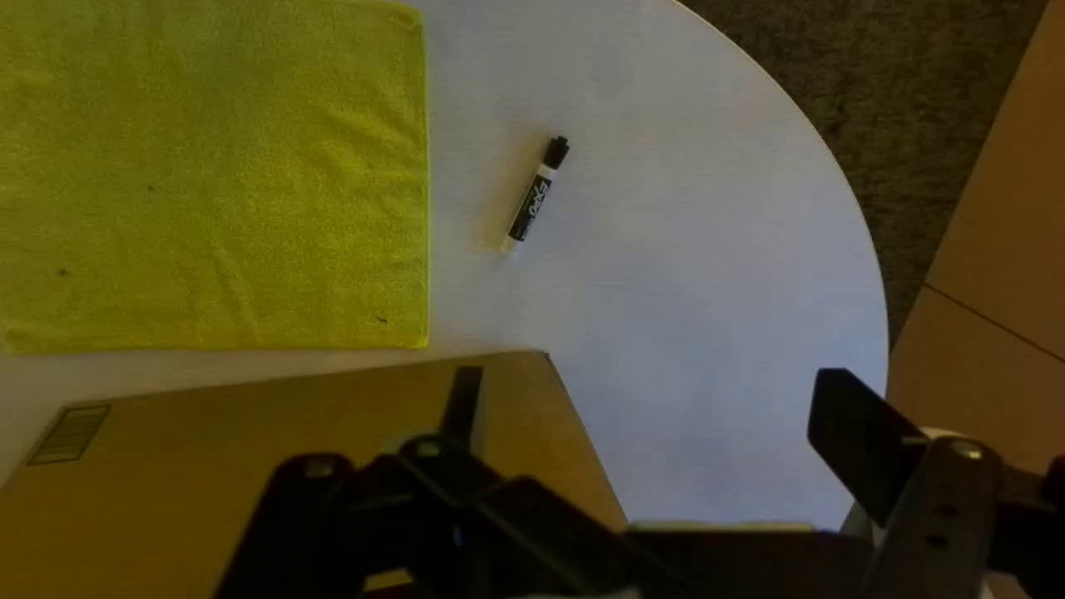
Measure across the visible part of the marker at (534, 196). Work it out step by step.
Real size ≈ 12.2 cm
Edge pixels: (507, 252), (563, 137)
Size in the image = √((563 − 507)² + (252 − 137)²) = 128 px
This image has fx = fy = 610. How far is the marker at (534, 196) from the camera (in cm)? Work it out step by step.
Depth = focal length × real size / size in the image = 610 × 12.2 / 128 = 58.1 cm
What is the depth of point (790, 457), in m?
0.842
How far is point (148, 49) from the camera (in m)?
0.459
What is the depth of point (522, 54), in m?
0.519
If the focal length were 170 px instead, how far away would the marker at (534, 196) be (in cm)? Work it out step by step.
Depth = focal length × real size / size in the image = 170 × 12.2 / 128 = 16.2 cm
